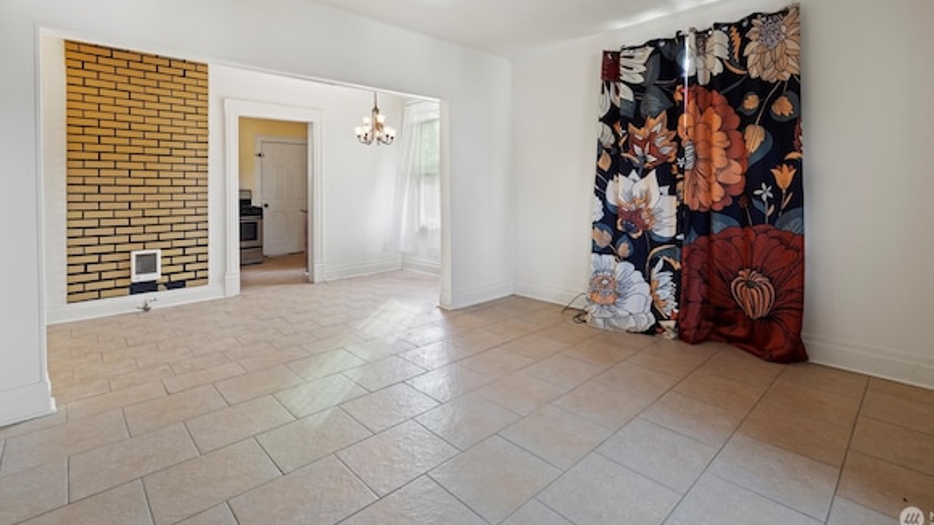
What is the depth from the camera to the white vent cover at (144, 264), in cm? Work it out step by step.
Edge pixels: (146, 249), (146, 281)
Real span parallel to the image plane ≈ 32.7 cm
Span in the image = 281 − 249 = 32 px
Focal length ≈ 430 px
Depth = focal length × real span ÷ span in the image = 430 × 32.7 ÷ 32 = 439.4 cm
